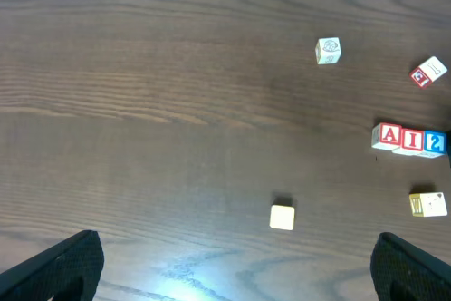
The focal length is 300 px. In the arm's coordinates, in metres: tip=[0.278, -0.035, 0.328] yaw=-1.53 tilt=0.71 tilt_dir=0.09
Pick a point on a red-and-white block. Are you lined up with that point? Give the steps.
Red-and-white block: pixel (386, 140)
Going straight down, the gripper lands at: (242, 225)
Gap right in the picture ≈ 0.200 m
Gap up in the picture ≈ 0.116 m
Picture right, in the arm's axes = (cos(yaw), sin(yaw)) = (cos(-1.53), sin(-1.53)) = (0.041, -0.999)
Picture up, in the arm's axes = (-sin(yaw), cos(yaw)) = (0.999, 0.041)
Move = gap right * picture right + gap up * picture up = 0.200 * (0.041, -0.999) + 0.116 * (0.999, 0.041) = (0.124, -0.195) m
Goal = tip + move = (0.278, -0.035) + (0.124, -0.195) = (0.402, -0.230) m
Distance to move = sqrt(0.124^2 + (-0.195)^2) = 0.231 m
Lined up (within 0.02 m)? 0.231 >= 0.02, so no
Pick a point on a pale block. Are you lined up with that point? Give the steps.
Pale block: pixel (281, 211)
Going straight down, the gripper lands at: (242, 225)
Gap right in the picture ≈ 0.053 m
Gap up in the picture ≈ 0.020 m
Picture right, in the arm's axes = (cos(yaw), sin(yaw)) = (cos(-1.53), sin(-1.53)) = (0.041, -0.999)
Picture up, in the arm's axes = (-sin(yaw), cos(yaw)) = (0.999, 0.041)
Move = gap right * picture right + gap up * picture up = 0.053 * (0.041, -0.999) + 0.020 * (0.999, 0.041) = (0.022, -0.052) m
Goal = tip + move = (0.278, -0.035) + (0.022, -0.052) = (0.300, -0.087) m
Distance to move = sqrt(0.022^2 + (-0.052)^2) = 0.056 m
Lined up (within 0.02 m)? 0.056 >= 0.02, so no
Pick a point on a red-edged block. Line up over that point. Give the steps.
Red-edged block: pixel (411, 136)
Going straight down, the gripper lands at: (242, 225)
Gap right in the picture ≈ 0.234 m
Gap up in the picture ≈ 0.123 m
Picture right, in the arm's axes = (cos(yaw), sin(yaw)) = (cos(-1.53), sin(-1.53)) = (0.041, -0.999)
Picture up, in the arm's axes = (-sin(yaw), cos(yaw)) = (0.999, 0.041)
Move = gap right * picture right + gap up * picture up = 0.234 * (0.041, -0.999) + 0.123 * (0.999, 0.041) = (0.132, -0.229) m
Goal = tip + move = (0.278, -0.035) + (0.132, -0.229) = (0.410, -0.264) m
Distance to move = sqrt(0.132^2 + (-0.229)^2) = 0.264 m
Lined up before moving (within 0.02 m)? 0.264 >= 0.02, so no
